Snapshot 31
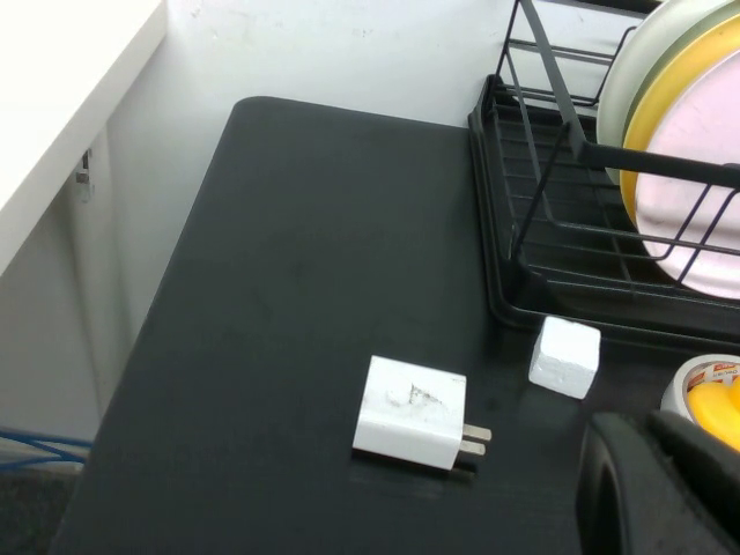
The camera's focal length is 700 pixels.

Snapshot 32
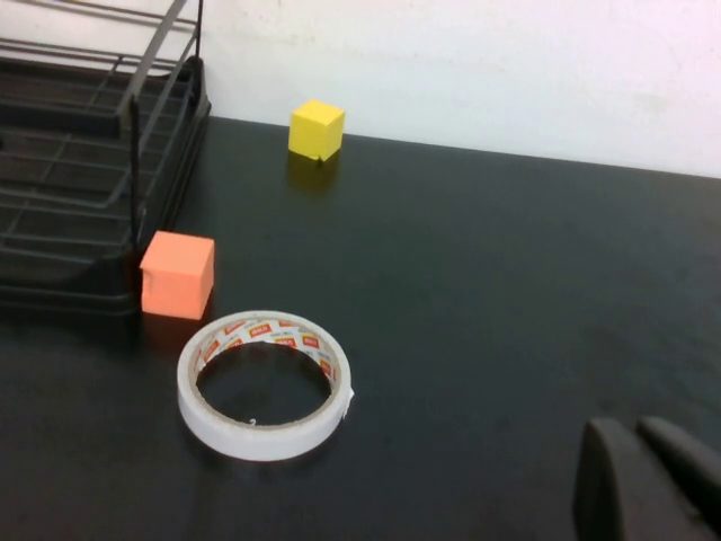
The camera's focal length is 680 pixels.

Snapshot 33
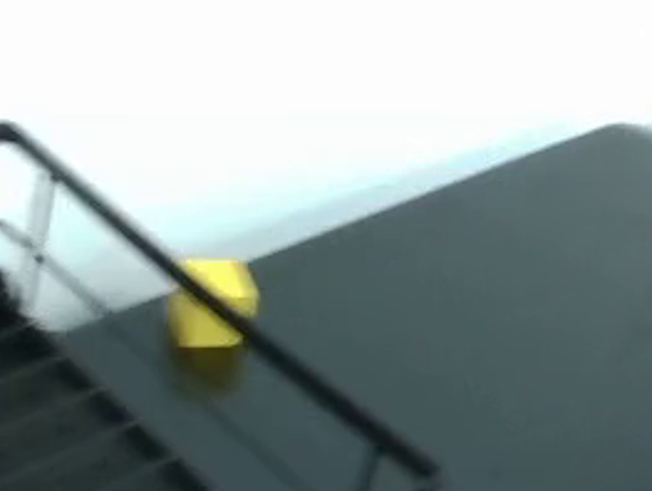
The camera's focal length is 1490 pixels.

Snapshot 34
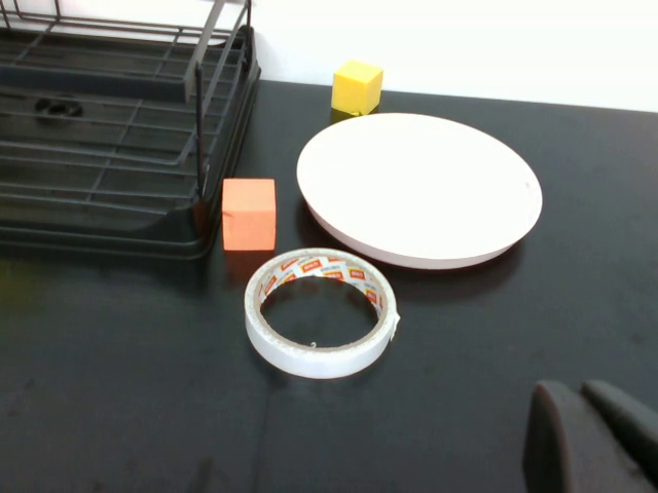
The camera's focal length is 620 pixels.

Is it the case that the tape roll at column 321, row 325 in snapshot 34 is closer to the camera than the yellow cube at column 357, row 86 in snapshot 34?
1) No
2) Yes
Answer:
2) Yes
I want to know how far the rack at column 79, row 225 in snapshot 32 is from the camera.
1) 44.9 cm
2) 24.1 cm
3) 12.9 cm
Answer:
1) 44.9 cm
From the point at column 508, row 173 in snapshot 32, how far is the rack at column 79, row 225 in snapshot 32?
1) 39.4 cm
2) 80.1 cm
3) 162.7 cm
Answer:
1) 39.4 cm
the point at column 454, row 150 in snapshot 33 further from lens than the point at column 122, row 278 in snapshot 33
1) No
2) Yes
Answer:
2) Yes
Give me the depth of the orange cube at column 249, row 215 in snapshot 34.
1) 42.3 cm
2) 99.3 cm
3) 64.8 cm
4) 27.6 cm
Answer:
1) 42.3 cm
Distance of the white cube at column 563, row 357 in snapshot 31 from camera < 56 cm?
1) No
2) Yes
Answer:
2) Yes
